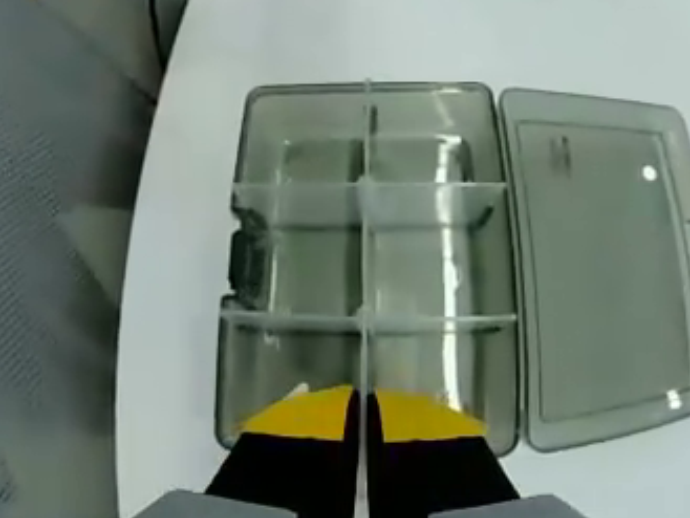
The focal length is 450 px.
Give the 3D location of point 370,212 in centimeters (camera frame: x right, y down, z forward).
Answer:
(1.2, -2.2, 20.8)

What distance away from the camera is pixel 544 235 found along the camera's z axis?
0.185 metres

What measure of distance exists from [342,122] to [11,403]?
0.236 m

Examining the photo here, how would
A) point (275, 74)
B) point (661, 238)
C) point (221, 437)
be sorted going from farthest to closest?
point (275, 74)
point (661, 238)
point (221, 437)

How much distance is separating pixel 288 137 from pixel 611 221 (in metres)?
0.171

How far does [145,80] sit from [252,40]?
85 millimetres

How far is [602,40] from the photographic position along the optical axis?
0.236 m

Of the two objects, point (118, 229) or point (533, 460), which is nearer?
point (533, 460)

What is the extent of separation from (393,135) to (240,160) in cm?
8.4

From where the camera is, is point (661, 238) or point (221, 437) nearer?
point (221, 437)

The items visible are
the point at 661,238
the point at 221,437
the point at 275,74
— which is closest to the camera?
the point at 221,437

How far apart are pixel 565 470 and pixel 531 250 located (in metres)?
0.113

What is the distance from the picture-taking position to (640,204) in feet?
0.611

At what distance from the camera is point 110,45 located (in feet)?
0.793

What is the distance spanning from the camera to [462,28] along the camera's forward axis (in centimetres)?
24.7

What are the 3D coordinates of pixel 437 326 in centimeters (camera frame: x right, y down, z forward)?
(4.3, 3.2, 20.3)

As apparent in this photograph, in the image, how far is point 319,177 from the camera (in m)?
0.230

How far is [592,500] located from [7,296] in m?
0.319

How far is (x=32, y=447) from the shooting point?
18.1 centimetres

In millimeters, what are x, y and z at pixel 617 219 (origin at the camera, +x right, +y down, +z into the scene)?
(132, -15, 186)

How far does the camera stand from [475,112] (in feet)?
0.644

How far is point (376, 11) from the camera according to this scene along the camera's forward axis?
25.6 centimetres

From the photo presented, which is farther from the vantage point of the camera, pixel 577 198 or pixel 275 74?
pixel 275 74
